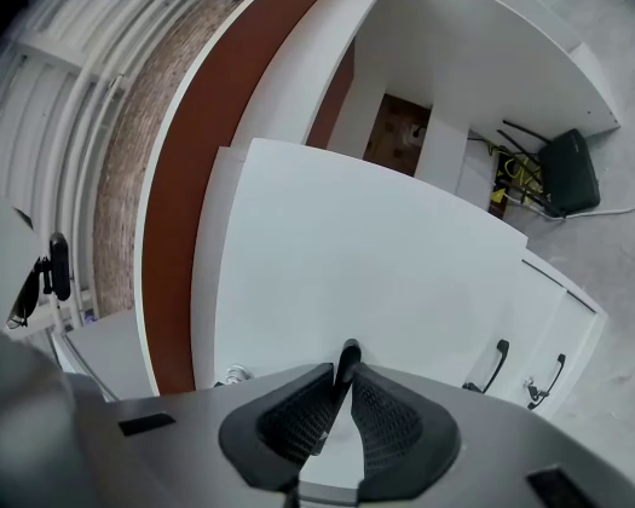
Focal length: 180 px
In this image, which is closer: the point at (183, 284) or the point at (480, 202)? Answer in a sentence.
That's the point at (183, 284).
Estimate how far the point at (183, 284) lies from the point at (180, 211) in the physical scene. Tell me briefly.
Somewhere around 2.9 in.
the point at (192, 171) further than 11 in from cam
True or false?
false
Can you tell how far the point at (271, 368) is from the camera? Tell me briefly.
Maybe 4.2 in.
